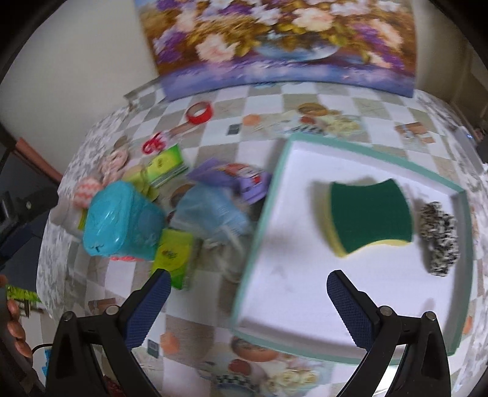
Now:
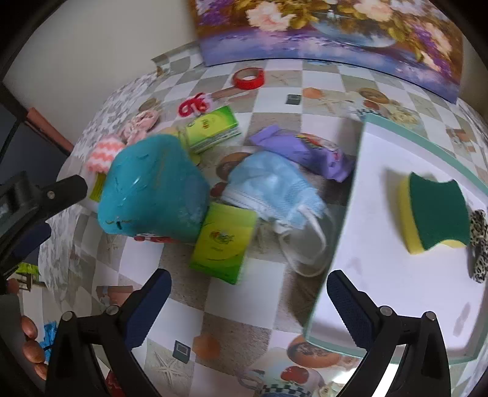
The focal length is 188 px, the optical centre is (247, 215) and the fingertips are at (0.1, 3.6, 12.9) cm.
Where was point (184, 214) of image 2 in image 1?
[139, 239]
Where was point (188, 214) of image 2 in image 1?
[144, 239]
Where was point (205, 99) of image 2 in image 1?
[162, 138]
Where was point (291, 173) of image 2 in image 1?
[217, 200]
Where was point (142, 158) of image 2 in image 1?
[108, 201]
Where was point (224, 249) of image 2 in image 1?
[171, 264]
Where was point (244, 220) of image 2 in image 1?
[184, 240]
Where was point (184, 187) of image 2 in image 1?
[138, 220]
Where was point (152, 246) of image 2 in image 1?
[128, 265]
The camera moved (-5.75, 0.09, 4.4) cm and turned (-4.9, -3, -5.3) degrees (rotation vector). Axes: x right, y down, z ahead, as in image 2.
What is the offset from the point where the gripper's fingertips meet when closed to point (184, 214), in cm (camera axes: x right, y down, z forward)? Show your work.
In image 1: (139, 239)
Lens distortion: too large to triangulate
Depth ≈ 13.7 cm
Right of the camera ≈ -4.8 cm
Down from the camera ≈ -0.1 cm
Offset = (right, down, depth) − fingertips = (-4.8, -0.1, 13.7) − (0.1, 3.6, 12.9) = (-4.9, -3.7, 0.8) cm
Between the fingers? no
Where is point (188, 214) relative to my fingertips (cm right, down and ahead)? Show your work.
In image 1: (144, 239)
Lens distortion: too large to triangulate
Depth ≈ 14.4 cm
Right of the camera = (x − centre x) × depth ÷ focal length = (188 − 247) × 14.4 ÷ 188 = -4.5 cm
Down from the camera = (y − centre y) × depth ÷ focal length = (214 − 215) × 14.4 ÷ 188 = -0.1 cm
Offset = (right, down, depth) − fingertips = (-4.5, -0.1, 14.4) − (0.1, 3.6, 12.9) = (-4.6, -3.7, 1.5) cm
Between the fingers? no
